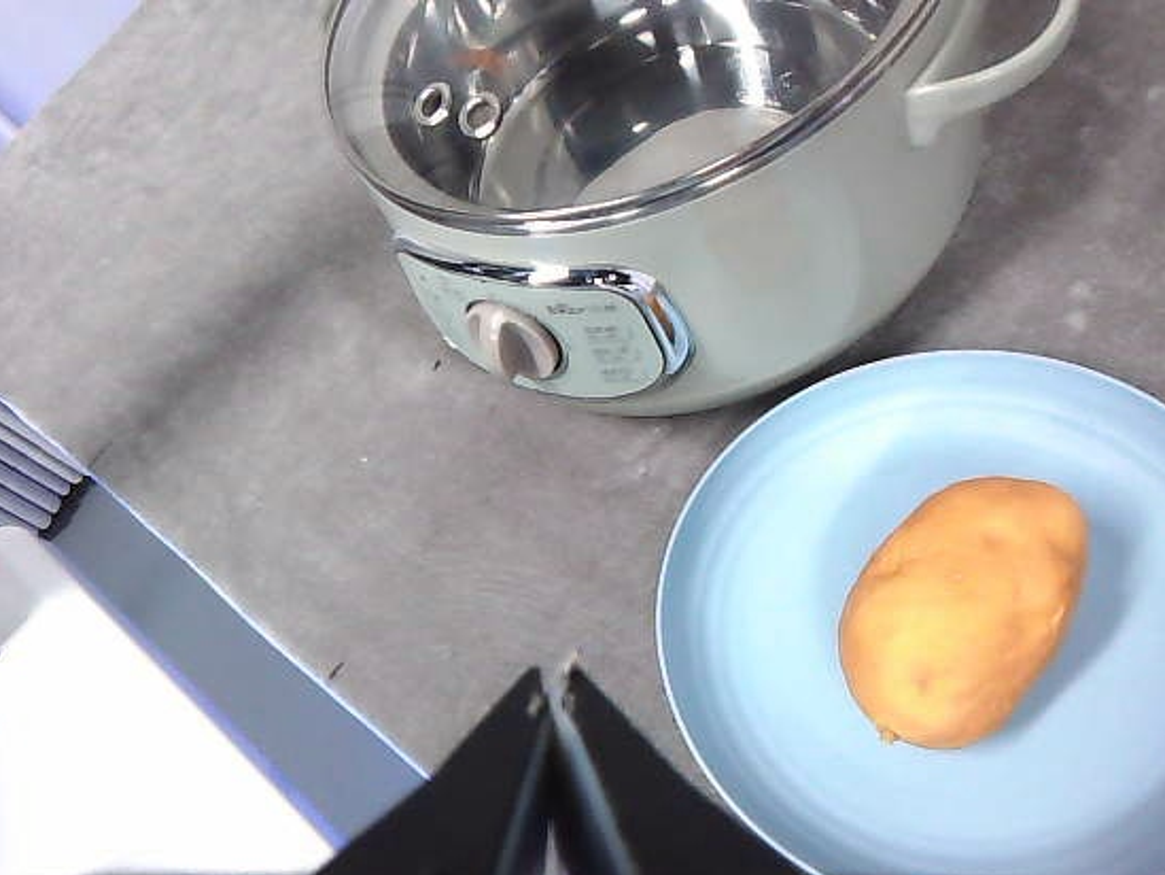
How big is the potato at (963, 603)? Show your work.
True size ≈ 9.2 cm
Endpoints: (877, 725), (1049, 485)
Apparent size = √((1049 − 877)² + (725 − 485)²) = 295 px
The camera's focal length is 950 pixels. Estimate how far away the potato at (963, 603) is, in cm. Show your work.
Depth = focal length × true size / apparent size = 950 × 9.2 / 295 = 29.6 cm
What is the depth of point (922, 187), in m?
0.338
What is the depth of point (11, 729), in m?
0.481
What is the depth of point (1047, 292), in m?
0.387
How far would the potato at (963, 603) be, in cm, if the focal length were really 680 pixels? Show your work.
Depth = focal length × true size / apparent size = 680 × 9.2 / 295 = 21.2 cm
